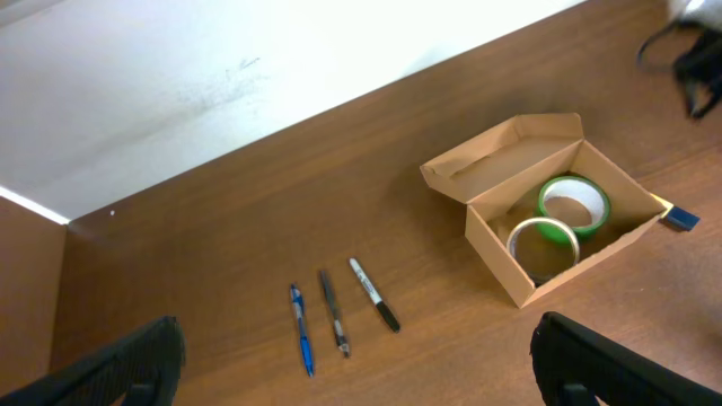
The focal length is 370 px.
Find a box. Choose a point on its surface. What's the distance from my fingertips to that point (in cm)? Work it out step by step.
Where the fingertips would meet: at (358, 333), depth ≈ 9.5 cm
Box: at (535, 148), depth ≈ 54.7 cm
Forward = object depth − fingertip depth = 54.7 − 9.5 = 45.2 cm
Right of the fingertips ≈ 26.1 cm
Down from the fingertips ≈ -11.7 cm
Straight-line distance = √(forward² + right² + down²) = √(45.2² + 26.1² + (-11.7)²) = 53.5 cm
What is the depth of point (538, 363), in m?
0.093
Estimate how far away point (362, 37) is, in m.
0.674
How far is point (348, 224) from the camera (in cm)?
63.0
